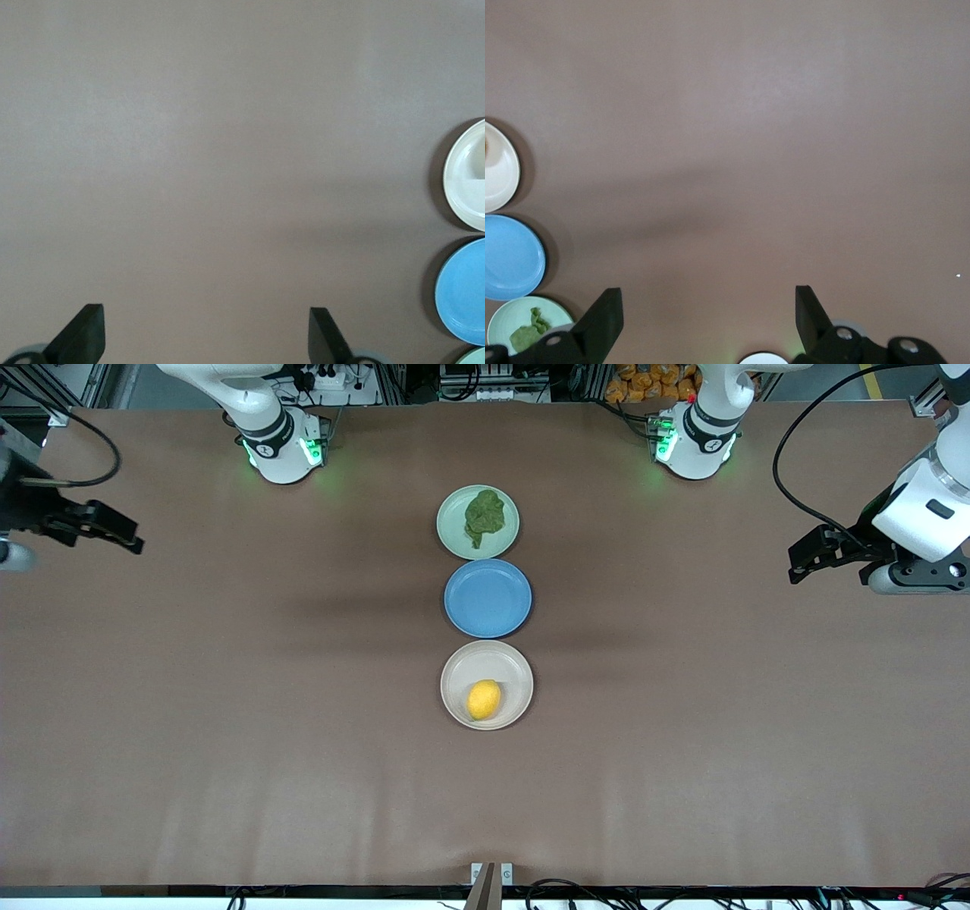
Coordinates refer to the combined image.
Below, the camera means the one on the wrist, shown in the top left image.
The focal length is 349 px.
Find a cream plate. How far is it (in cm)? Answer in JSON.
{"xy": [472, 184], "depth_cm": 57.0}
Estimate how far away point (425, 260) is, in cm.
59.2
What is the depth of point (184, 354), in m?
0.611
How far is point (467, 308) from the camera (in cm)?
59.5
